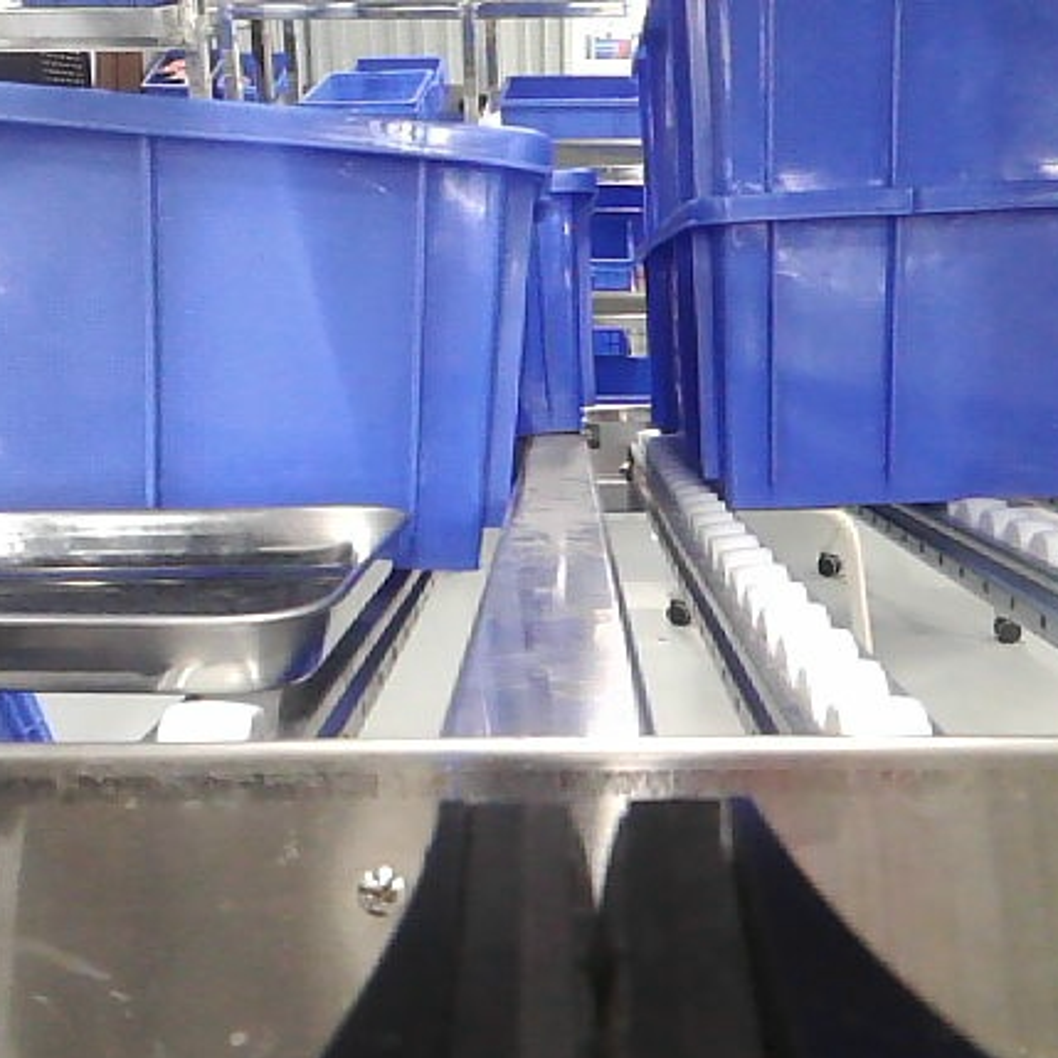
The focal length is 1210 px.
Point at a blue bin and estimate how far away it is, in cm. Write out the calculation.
Position in the image: (139, 324)
Edges: (139, 507), (174, 101)
Apparent size = √((174 − 139)² + (507 − 101)²) = 408 px
Real size ≈ 15.1 cm
Depth = focal length × real size / apparent size = 1210 × 15.1 / 408 = 44.8 cm
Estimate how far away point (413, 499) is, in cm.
49.6
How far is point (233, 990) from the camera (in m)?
0.215
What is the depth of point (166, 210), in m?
0.459
